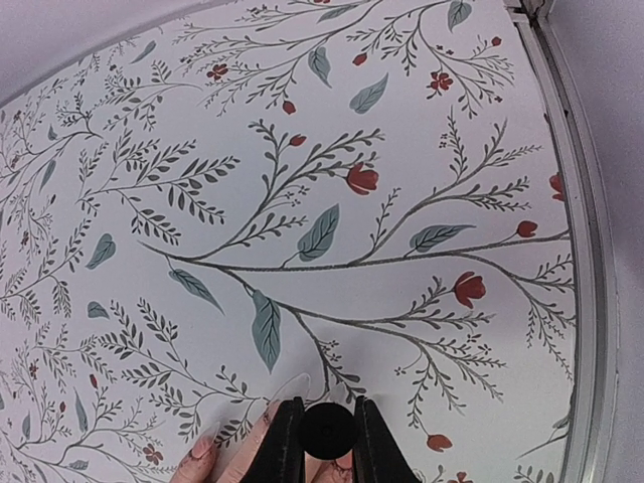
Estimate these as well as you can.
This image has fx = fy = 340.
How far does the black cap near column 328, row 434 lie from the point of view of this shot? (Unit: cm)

Around 7.4 centimeters

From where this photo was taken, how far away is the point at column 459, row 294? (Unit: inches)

Around 5.8 inches

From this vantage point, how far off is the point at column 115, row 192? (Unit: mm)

Around 203 millimeters

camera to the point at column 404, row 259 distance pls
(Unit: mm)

Around 157 millimeters

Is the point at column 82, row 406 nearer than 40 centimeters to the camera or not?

Yes

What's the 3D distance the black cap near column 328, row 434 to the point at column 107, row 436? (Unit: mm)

Around 193 millimeters

